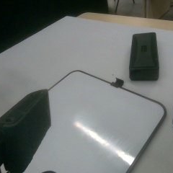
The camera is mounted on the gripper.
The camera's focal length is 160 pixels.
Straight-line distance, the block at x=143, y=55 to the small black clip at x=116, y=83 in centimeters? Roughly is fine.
Best guess: 7 cm.
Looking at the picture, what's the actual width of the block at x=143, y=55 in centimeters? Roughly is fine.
I'd say 5 cm.
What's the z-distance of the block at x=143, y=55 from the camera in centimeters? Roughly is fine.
Around 29 cm.
